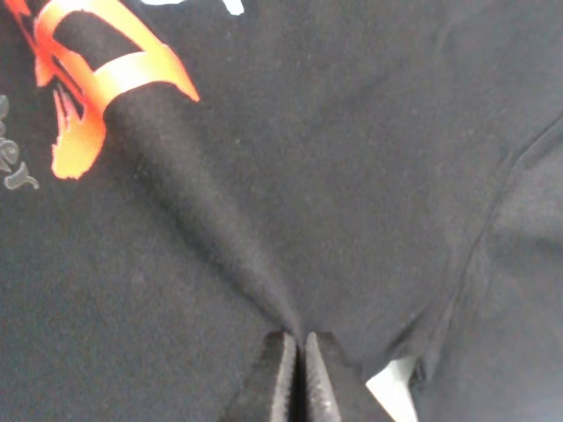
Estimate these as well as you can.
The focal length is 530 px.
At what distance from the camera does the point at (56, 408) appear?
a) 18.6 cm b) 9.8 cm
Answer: a
